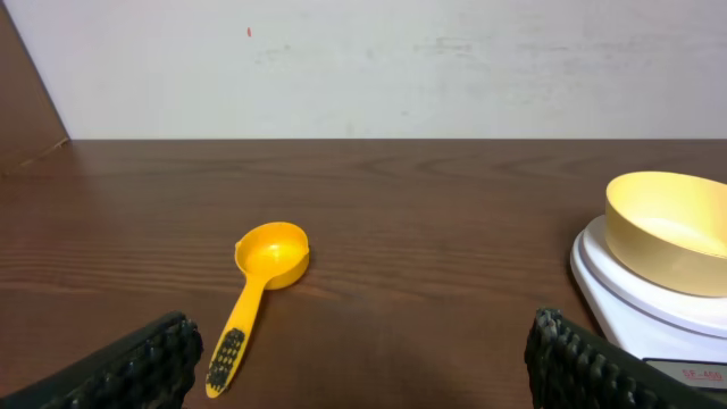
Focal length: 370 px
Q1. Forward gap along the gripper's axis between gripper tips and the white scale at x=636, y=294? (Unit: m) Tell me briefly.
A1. 0.141 m in the pointing direction.

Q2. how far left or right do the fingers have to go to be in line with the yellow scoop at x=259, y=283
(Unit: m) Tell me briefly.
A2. Something like 0.088 m left.

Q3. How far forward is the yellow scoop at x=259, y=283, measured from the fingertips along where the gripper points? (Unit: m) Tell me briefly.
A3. 0.174 m ahead.

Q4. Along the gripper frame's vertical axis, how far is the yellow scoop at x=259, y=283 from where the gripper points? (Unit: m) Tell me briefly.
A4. Go 0.121 m down.

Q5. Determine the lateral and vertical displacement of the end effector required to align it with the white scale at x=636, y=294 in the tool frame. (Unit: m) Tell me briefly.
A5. Shift 0.199 m right and 0.105 m down.

